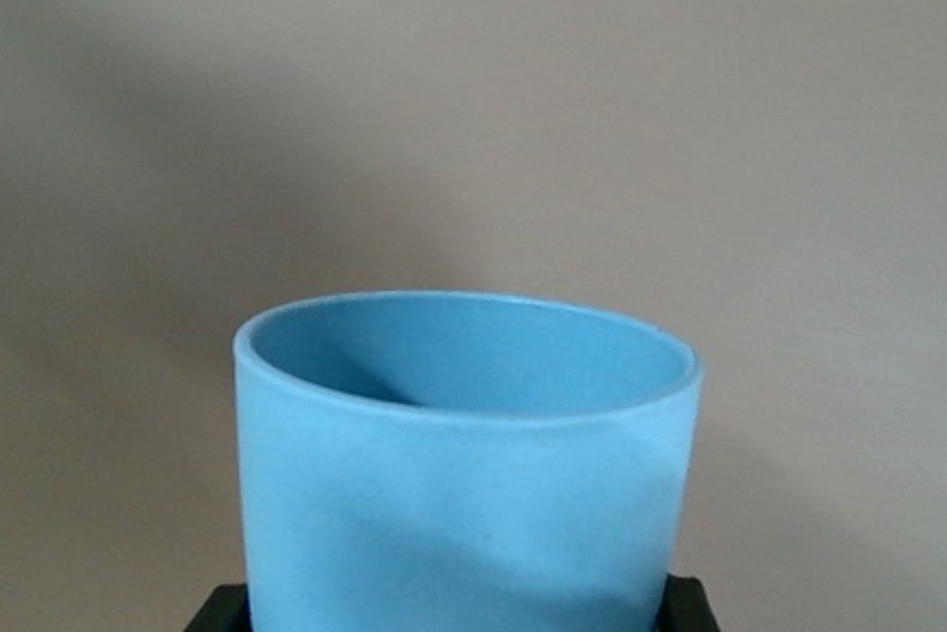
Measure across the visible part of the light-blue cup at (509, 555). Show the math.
Physical size ≈ 7.0 cm
Edge pixels: (246, 555), (670, 555)
Size in the image = 670 − 246 = 424 px
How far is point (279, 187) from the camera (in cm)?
34.7
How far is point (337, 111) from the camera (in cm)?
34.2
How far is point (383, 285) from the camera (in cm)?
35.1
